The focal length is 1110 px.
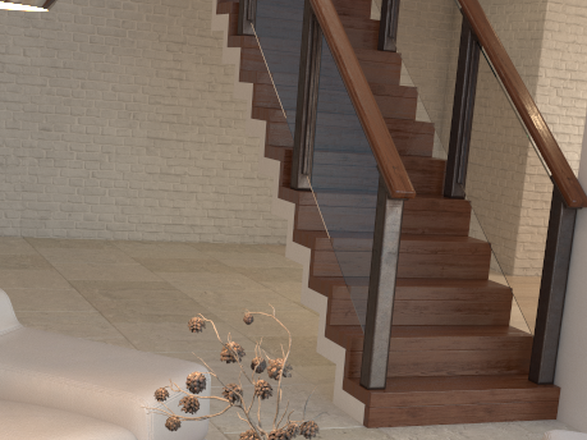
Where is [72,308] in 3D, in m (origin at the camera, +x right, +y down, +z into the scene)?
(-1.34, 0.55, 6.85)

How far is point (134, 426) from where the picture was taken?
3.30 metres

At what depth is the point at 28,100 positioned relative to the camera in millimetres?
9514

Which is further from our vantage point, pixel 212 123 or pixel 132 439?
pixel 212 123

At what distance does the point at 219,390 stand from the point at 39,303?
2092mm

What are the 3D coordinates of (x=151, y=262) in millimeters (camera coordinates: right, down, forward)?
(-1108, 344, 8830)

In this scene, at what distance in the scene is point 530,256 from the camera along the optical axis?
5357 mm

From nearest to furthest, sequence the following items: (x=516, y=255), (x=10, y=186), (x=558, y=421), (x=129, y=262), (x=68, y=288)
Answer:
(x=558, y=421), (x=516, y=255), (x=68, y=288), (x=129, y=262), (x=10, y=186)

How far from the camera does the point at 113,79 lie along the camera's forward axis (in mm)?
9745

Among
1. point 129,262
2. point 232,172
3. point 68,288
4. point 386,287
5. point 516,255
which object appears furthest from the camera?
point 232,172

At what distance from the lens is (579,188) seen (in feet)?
16.6

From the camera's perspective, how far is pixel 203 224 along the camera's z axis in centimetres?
1020

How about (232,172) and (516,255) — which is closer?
(516,255)

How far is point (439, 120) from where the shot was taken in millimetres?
6257

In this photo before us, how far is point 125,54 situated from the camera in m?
9.76

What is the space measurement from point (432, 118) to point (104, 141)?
13.8ft

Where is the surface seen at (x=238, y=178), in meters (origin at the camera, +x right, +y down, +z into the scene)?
(-0.49, -0.36, 10.26)

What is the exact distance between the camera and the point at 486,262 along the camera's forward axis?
578 cm

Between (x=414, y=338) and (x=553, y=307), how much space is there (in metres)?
0.66

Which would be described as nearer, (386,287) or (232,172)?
(386,287)

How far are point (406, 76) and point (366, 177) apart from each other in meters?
5.88

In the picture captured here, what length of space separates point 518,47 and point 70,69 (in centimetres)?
378

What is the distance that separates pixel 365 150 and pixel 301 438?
133 centimetres
